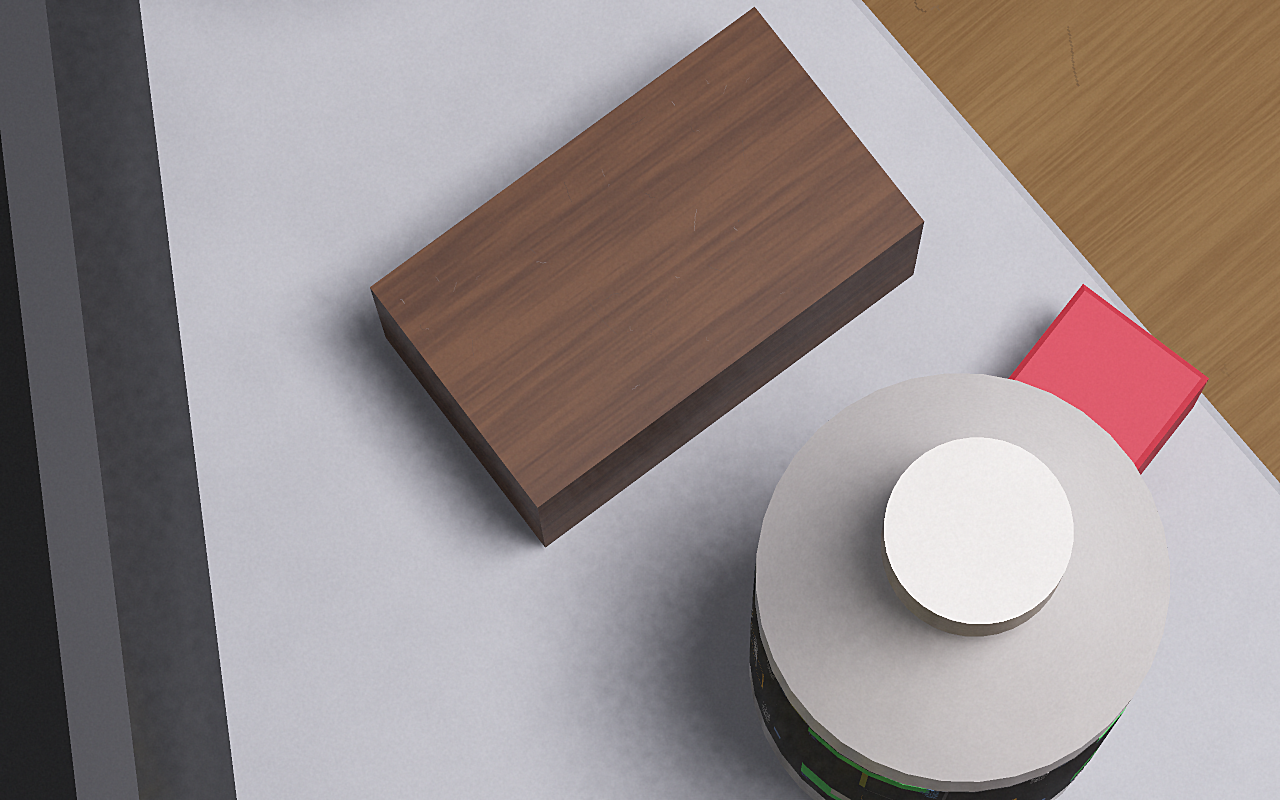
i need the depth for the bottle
Around 71 centimeters
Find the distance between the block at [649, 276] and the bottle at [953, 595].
Around 13 centimeters
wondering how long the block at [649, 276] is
Around 9 centimeters
